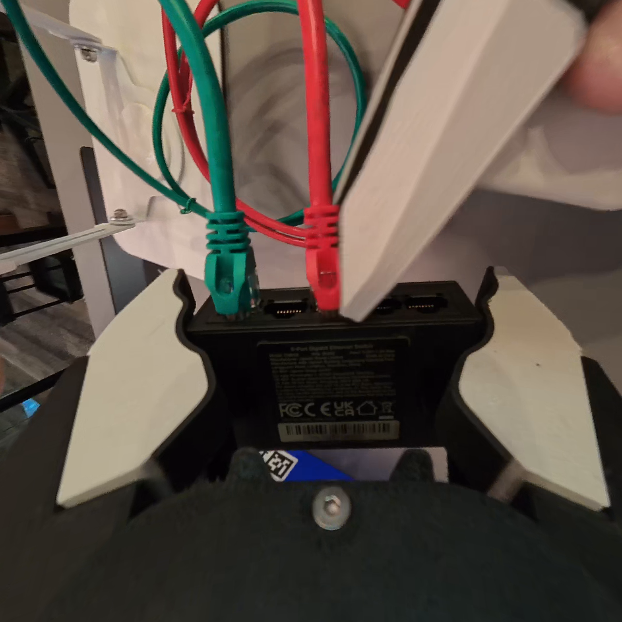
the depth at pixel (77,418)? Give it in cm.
7.2 centimeters
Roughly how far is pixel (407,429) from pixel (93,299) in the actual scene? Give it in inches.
18.5 inches
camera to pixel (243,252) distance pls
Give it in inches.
3.6 inches
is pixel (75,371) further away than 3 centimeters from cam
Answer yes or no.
yes
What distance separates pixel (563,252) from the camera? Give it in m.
0.160 meters
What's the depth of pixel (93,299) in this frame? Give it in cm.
44.7 centimeters
